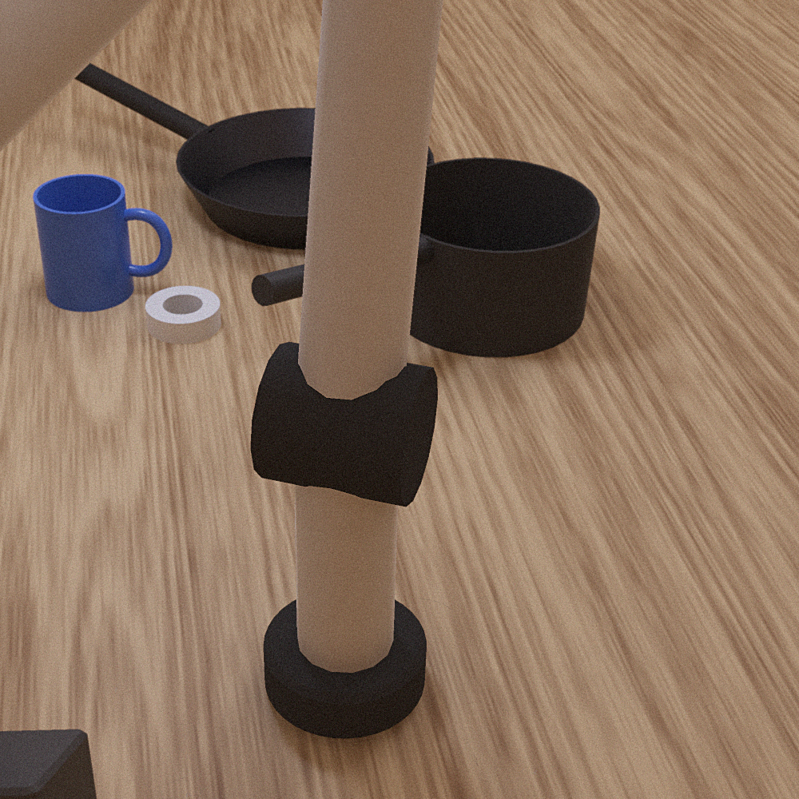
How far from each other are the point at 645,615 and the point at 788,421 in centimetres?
25.3

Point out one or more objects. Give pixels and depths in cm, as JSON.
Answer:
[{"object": "mug", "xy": [91, 242], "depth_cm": 107.8}]

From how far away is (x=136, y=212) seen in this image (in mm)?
1092

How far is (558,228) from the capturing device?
3.797 ft

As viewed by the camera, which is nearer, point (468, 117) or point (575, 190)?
point (575, 190)

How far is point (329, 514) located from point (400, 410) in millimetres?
75

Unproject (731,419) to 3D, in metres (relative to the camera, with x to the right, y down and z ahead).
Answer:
(0.248, 0.015, 1.012)

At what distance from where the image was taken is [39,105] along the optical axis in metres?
0.400

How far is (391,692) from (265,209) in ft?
2.092

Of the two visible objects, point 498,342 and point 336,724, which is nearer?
point 336,724

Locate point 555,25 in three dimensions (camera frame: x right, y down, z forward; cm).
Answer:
(19.7, -47.2, 171.6)

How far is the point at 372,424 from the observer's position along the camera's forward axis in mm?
641

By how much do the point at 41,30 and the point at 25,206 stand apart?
91.4 cm

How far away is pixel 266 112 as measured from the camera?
135.1 centimetres

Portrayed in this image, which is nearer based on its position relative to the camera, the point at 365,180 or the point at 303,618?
the point at 365,180

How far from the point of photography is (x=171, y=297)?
110.0 centimetres

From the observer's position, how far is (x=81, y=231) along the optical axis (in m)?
1.071

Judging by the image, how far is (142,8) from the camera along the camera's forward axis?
0.437m
